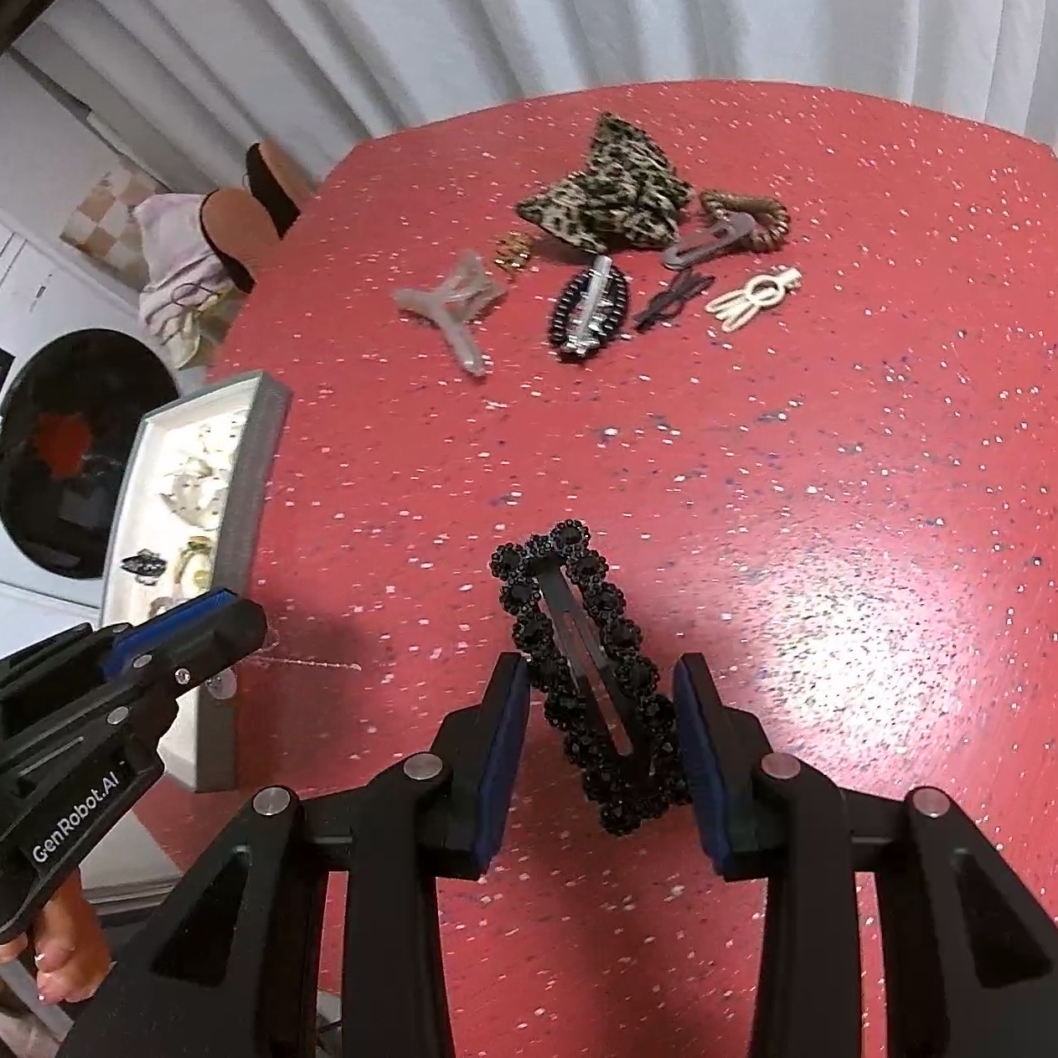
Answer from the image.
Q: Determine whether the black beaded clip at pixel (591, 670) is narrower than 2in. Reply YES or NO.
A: YES
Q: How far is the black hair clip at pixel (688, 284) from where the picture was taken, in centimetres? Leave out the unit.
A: 25.0
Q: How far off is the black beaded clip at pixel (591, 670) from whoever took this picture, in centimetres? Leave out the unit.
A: 11.6
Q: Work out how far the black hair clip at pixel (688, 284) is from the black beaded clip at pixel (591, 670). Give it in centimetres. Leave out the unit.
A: 22.0
